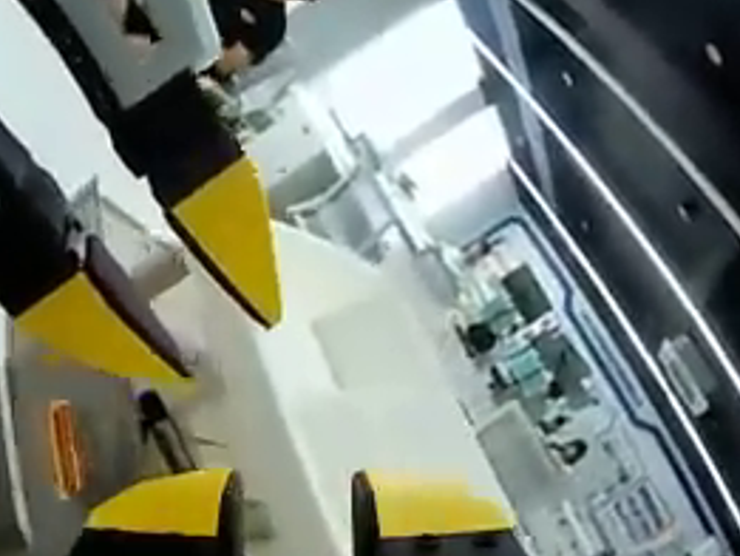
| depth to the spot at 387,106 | 5.00 metres. |
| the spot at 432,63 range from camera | 4.92 metres. |
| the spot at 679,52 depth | 2.79 metres. |
